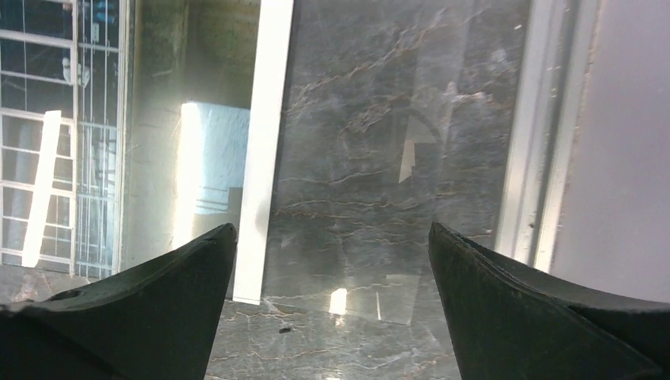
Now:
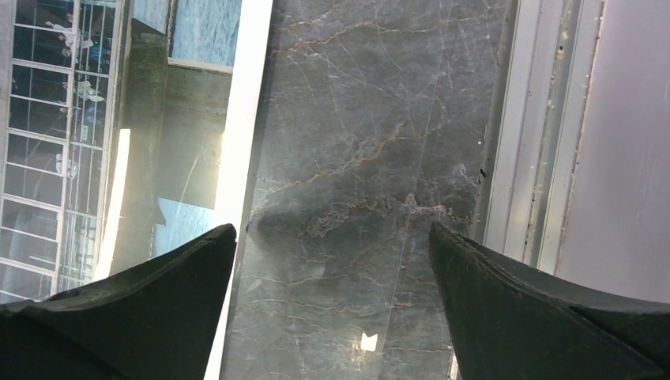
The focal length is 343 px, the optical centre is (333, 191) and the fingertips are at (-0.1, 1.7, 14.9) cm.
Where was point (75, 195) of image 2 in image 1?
[89, 106]
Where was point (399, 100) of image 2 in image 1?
out of view
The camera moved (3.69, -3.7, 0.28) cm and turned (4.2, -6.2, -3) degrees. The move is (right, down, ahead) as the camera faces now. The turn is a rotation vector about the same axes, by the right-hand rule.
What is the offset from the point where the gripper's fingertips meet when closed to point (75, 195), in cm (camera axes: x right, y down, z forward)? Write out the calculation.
In image 1: (89, 106)
Lens distortion: small
Without the rotation = (89, 106) rotated by (-4.2, 6.2, 3) degrees = (148, 126)
Shift in x = 148 - 75 = 73 px
Pixels from centre = 148 - 333 = -185 px
Depth = (focal length × move right - pixels from centre × move ahead) / shift = (343 × 3.69 - (-185) × 0.28) / 73 = (1265.67 - (-51.8)) / 73 = 1317.47 / 73 = 18.0 cm
Right of the camera ≈ -13.7 cm
Down from the camera ≈ 0.2 cm
From the fingertips = (right, down, depth) - fingertips = (-13.7, 0.2, 18.0) - (-0.1, 1.7, 14.9) = (-13.6, -1.5, 3.1) cm
Between the fingers? no
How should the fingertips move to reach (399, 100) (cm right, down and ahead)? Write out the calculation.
In image 1: out of view, so can't triangulate
Estimated depth ≈ 15.1 cm
Right of the camera = (x - centre x) × depth / focal length = (399 - 333) × 15.1 / 343 = 2.9 cm
Down from the camera = (y - centre y) × depth / focal length = (100 - 191) × 15.1 / 343 = -4.0 cm
From the fingertips = (right, down, depth) - fingertips = (2.9, -4.0, 15.1) - (-0.1, 1.7, 14.9) = (3.0, -5.7, 0.2) cm
Between the fingers? no
